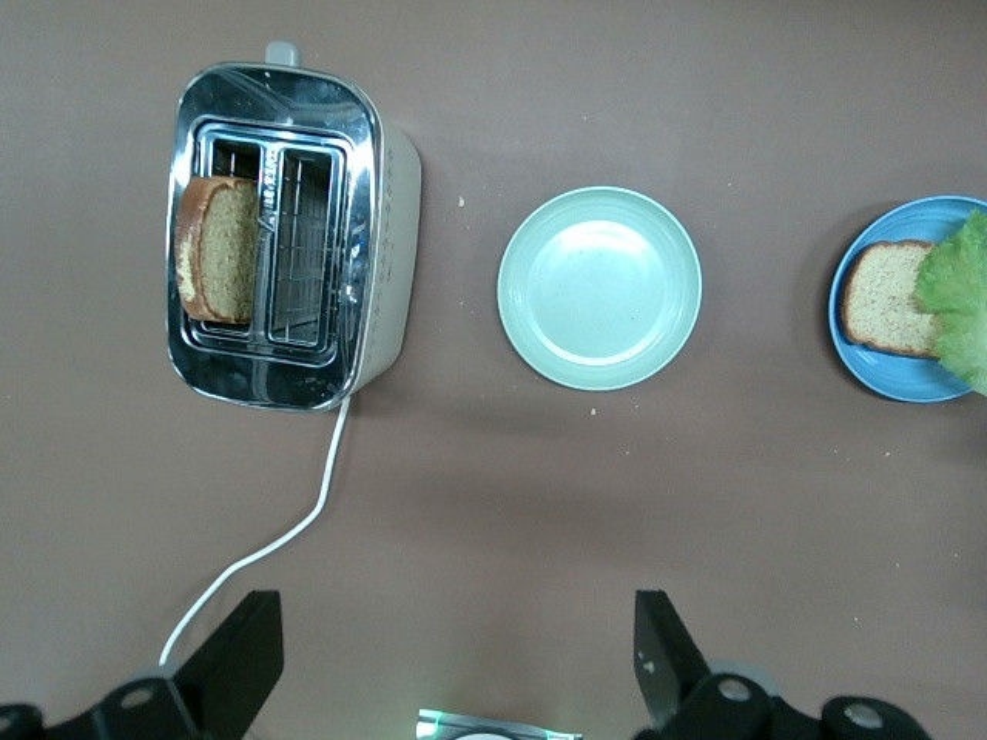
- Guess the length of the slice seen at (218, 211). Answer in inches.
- About 3.9 inches.
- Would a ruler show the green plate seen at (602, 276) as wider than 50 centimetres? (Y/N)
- N.
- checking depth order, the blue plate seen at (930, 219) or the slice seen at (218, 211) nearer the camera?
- The slice.
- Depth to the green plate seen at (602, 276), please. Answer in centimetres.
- About 59.9 centimetres.
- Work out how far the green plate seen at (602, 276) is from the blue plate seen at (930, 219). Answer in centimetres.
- About 31.9 centimetres.
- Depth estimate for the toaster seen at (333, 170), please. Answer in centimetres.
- About 42.0 centimetres.
